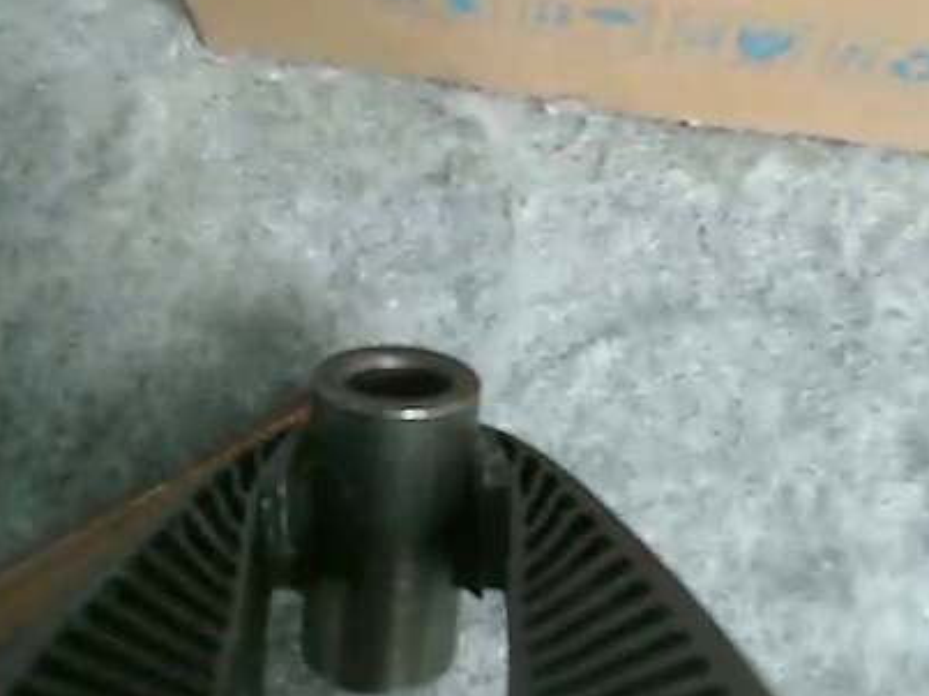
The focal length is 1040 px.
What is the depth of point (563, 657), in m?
0.09
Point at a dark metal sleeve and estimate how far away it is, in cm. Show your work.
Location: (386, 455)
Edges: (375, 689), (392, 348)
Span in pixels = √((392 − 375)² + (689 − 348)²) = 341 px
True span ≈ 3.9 cm
Distance from the camera = focal length × true span ÷ span in pixels = 1040 × 3.9 ÷ 341 = 11.9 cm
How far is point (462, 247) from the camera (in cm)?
16.7
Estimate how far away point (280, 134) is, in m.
0.17
